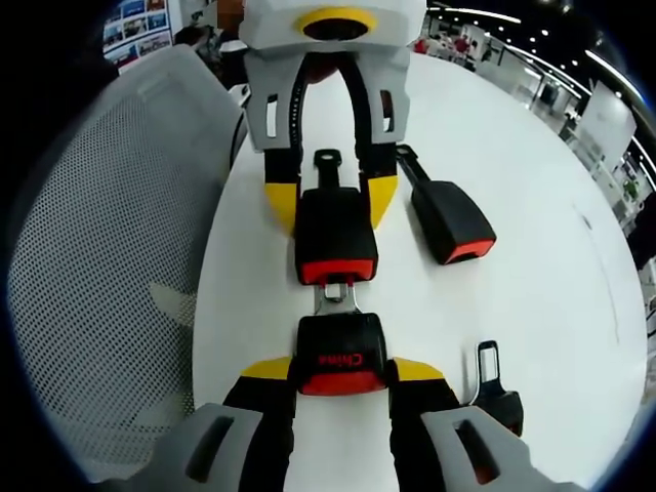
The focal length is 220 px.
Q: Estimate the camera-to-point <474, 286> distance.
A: 0.155m.
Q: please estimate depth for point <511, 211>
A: 0.201m.
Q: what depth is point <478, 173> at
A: 0.229m.
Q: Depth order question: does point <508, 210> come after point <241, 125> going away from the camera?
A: No.
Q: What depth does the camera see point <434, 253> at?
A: 0.168m.
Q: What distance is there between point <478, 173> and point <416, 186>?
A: 0.138m.
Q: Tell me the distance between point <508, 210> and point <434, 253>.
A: 0.145m.
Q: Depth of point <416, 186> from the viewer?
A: 0.176m.
